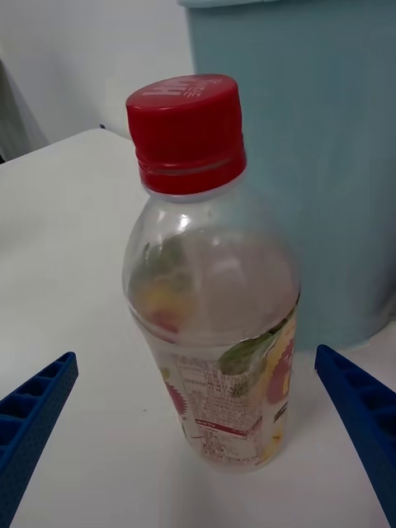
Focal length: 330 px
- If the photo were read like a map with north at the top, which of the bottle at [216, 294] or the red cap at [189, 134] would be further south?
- The bottle
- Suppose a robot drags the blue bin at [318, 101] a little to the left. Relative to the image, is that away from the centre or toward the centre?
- Toward the centre
